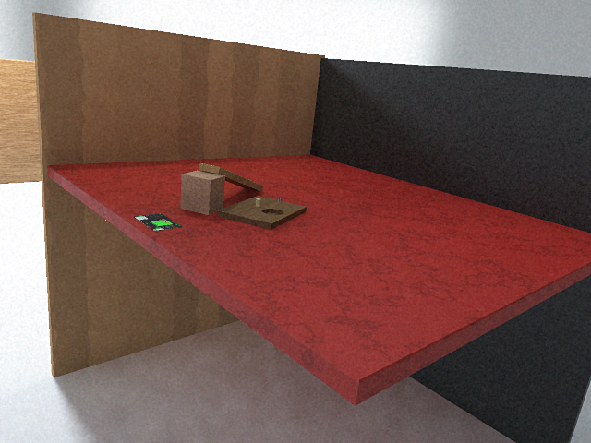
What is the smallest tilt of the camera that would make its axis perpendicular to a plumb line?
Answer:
17 degrees.
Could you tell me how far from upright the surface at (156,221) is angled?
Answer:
90 degrees.
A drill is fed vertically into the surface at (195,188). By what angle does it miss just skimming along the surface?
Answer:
0 degrees.
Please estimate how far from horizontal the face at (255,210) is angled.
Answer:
1 degree.
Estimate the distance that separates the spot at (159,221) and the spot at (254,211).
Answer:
7 inches.
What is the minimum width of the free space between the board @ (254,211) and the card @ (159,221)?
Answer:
4 inches.
